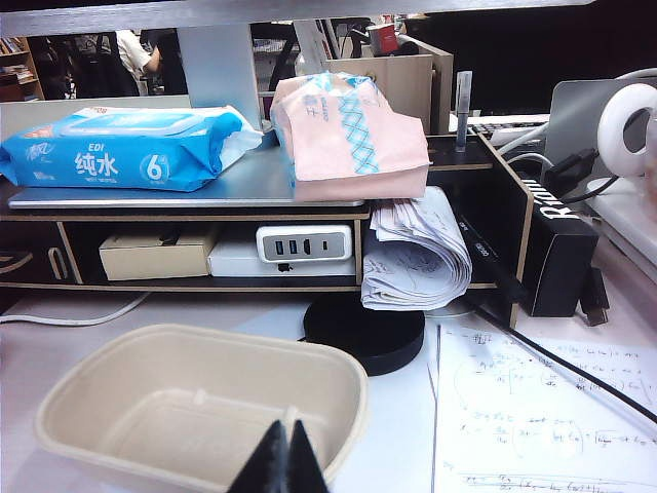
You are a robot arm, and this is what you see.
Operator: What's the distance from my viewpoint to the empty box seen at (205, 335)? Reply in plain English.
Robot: The empty box seen at (205, 335) lies at roughly 12.9 inches from the camera.
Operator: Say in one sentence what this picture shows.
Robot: A cluttered desk with an empty beige tray in front, a low shelf holding packs of wipes and tissues, and handwritten papers to the right.
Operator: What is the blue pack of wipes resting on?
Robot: A flat grey surface on the shelf
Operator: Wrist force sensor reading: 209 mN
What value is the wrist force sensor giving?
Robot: The wrist force sensor reads 209 mN.
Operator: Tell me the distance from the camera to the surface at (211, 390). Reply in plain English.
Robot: The photo places the surface at (211, 390) at a depth of 13.1 inches.
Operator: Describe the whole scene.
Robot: A desk holds a low shelf unit with a blue pack and a pink pack on top, and boxes and a white device with several ports underneath. In front are an empty beige container and a round black object, with a rolled bundle of papers hanging from the shelf. Sheets of handwritten notes, cables and a black box are on the right, and dark tips poke in at the bottom edge.
